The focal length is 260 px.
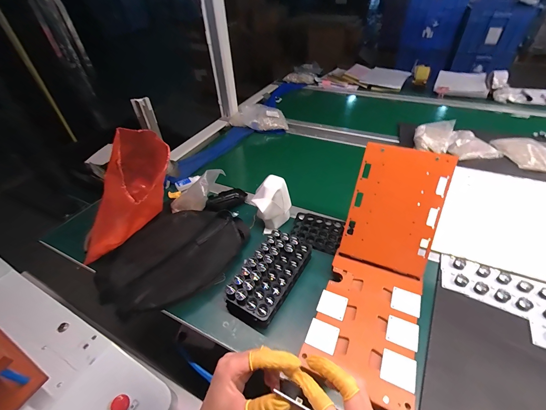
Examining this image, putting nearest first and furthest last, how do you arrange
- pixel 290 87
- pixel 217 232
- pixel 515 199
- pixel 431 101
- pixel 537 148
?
pixel 217 232 < pixel 515 199 < pixel 537 148 < pixel 431 101 < pixel 290 87

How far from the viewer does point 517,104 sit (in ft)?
3.777

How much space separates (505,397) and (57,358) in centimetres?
74.3

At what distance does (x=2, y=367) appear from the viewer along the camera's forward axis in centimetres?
35.0

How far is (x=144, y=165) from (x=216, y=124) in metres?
0.535

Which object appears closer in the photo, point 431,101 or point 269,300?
point 269,300

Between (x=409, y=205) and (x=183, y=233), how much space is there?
0.488 metres

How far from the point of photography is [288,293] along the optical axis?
1.753 feet

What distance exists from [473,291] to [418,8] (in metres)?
2.413

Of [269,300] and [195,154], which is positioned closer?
[269,300]

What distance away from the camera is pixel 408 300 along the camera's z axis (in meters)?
0.475

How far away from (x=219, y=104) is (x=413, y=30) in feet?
6.403

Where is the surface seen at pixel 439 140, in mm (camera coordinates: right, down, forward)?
(553, -213, 866)

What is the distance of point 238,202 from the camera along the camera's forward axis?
2.409ft

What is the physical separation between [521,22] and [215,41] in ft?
7.243

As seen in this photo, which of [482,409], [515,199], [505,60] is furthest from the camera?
[505,60]

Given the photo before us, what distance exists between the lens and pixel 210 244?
1.924 feet

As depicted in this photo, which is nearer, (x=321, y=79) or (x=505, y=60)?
(x=321, y=79)

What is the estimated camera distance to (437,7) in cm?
196.2

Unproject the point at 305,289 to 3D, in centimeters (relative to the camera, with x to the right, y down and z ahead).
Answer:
(6.8, 17.7, 54.6)

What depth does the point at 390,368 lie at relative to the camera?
1.297ft

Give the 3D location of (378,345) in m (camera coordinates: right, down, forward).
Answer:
(0.171, 0.227, 0.421)

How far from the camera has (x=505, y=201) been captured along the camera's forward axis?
692mm
